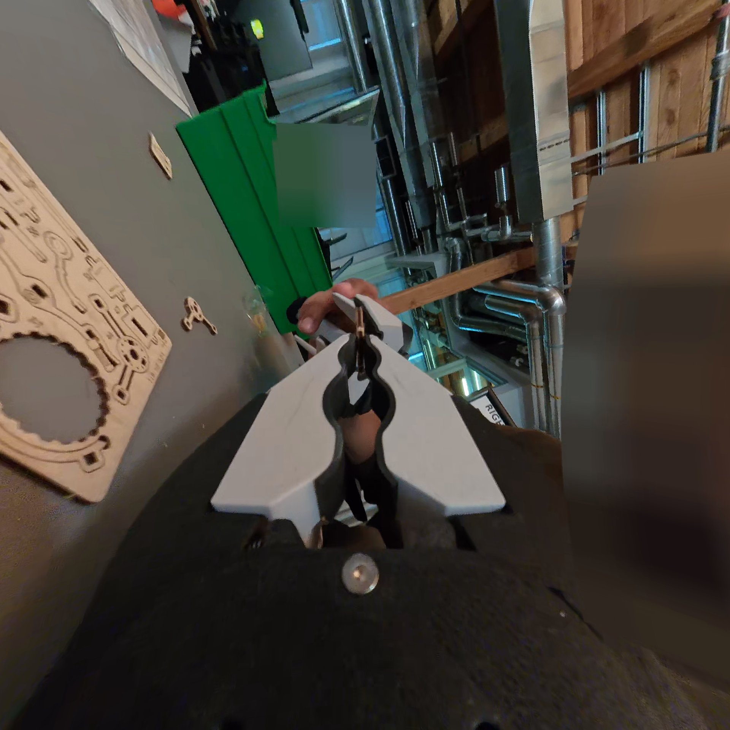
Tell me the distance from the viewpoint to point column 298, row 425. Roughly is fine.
Close to 8 centimetres.
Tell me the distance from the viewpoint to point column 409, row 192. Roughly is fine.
Close to 496 centimetres.
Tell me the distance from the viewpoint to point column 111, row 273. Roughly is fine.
Close to 13 centimetres.
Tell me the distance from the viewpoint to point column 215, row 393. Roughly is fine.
Close to 19 centimetres.
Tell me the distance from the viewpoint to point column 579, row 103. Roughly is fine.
Close to 258 centimetres.
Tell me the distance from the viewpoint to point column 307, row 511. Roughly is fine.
Close to 7 centimetres.
